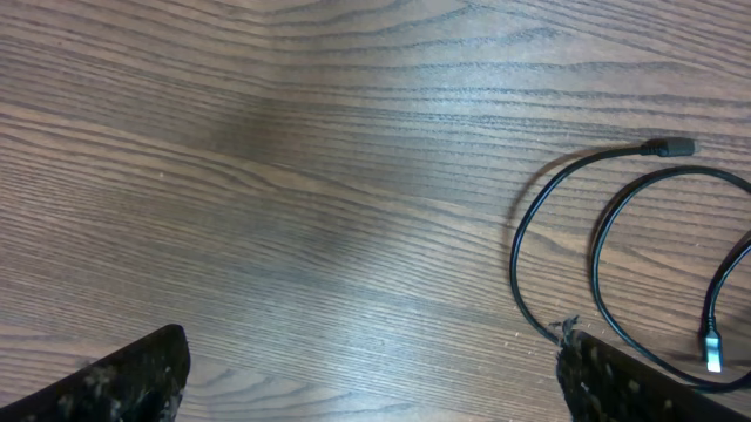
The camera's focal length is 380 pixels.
what's the side-to-side gap from the fingers to the small plug at (665, 147)
[meters] Round it. 0.19 to the right
Estimate how much forward motion is left before the fingertips draw level with the small plug at (665, 147). [meters] Round it. 0.17
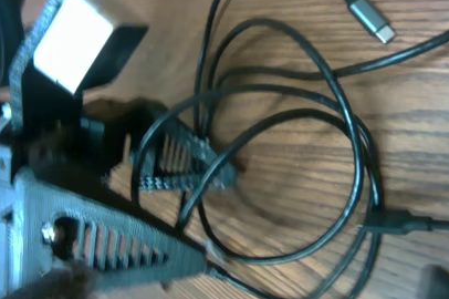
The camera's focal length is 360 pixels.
what's the side-to-side gap from the fingers to the plug connector at (371, 18)
[meters] Round it. 0.06 to the right
Estimate how much forward motion is left before the fingertips draw level with the plug connector at (371, 18). [meters] Round it. 0.13
